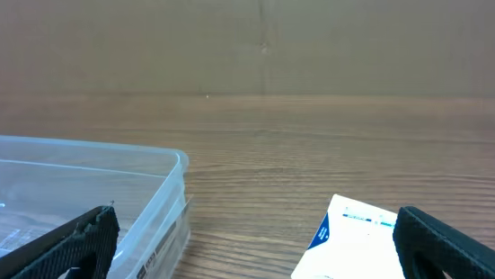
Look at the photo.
Q: The container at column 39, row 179, left or right of the fingertips, and how much? (in centimeters)
A: About 26.7 centimeters left.
Q: what is distance of the container to the camera
(in centimeters)
A: It's roughly 36.3 centimeters from the lens.
